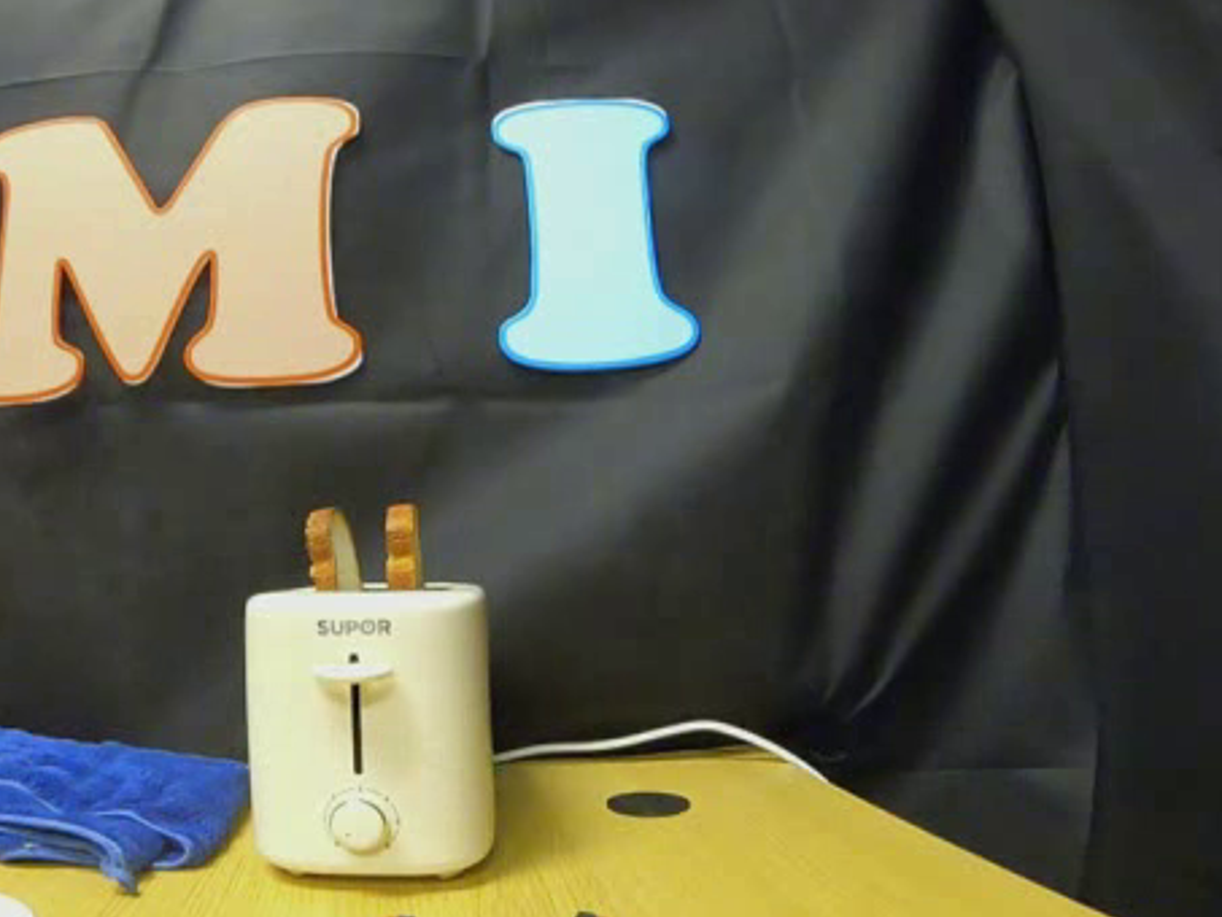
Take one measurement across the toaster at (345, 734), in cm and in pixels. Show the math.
True size: about 12.9 cm
Endpoints: (250, 738), (490, 728)
Size in the image = sqrt((490 - 250)^2 + (738 - 728)^2) = 240 px
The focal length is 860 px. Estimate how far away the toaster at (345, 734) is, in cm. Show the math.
Distance = focal length * true size / size in the image = 860 * 12.9 / 240 = 46.2 cm
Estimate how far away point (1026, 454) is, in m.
0.653
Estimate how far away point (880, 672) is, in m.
0.691
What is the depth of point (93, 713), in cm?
74.8
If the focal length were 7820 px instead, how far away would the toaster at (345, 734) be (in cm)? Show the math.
Distance = focal length * true size / size in the image = 7820 * 12.9 / 240 = 420.3 cm
